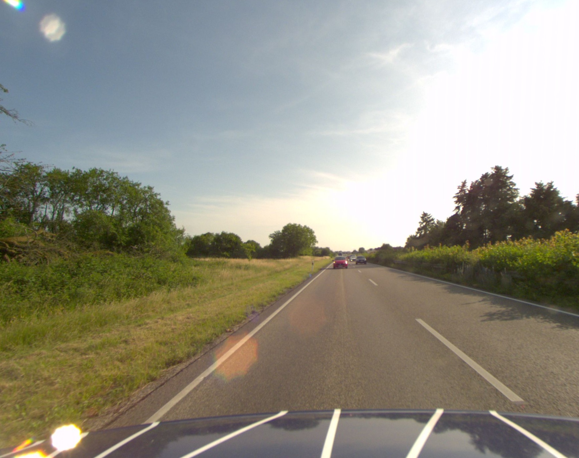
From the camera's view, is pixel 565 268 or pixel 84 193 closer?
pixel 565 268

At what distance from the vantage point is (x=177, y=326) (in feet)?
25.5

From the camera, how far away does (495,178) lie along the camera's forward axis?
162 ft

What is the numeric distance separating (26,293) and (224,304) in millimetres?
5618

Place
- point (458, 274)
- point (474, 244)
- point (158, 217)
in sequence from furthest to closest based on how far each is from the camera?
point (474, 244)
point (158, 217)
point (458, 274)

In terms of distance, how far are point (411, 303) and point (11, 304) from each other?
11.4 m

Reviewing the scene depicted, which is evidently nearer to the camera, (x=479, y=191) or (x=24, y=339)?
(x=24, y=339)

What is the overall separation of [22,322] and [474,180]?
6971 cm

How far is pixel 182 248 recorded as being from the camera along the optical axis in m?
32.7

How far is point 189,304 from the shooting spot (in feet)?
41.5

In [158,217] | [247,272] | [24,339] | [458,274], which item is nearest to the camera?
[24,339]

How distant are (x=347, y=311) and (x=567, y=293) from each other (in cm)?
627

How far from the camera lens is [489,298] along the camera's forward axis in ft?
30.4

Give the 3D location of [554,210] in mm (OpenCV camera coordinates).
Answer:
(32882, -2467, 32998)

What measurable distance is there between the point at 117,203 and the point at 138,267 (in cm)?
1483

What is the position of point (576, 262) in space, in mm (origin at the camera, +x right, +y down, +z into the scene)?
(8065, 901, 7238)

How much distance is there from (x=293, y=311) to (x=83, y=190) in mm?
24483

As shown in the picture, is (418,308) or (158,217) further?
(158,217)

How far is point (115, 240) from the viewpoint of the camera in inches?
1134

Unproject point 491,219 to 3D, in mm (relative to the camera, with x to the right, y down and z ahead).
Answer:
(35226, -1824, 47886)

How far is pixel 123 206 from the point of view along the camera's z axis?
3043 centimetres

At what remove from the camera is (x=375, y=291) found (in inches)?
499

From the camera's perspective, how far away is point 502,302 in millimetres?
8436
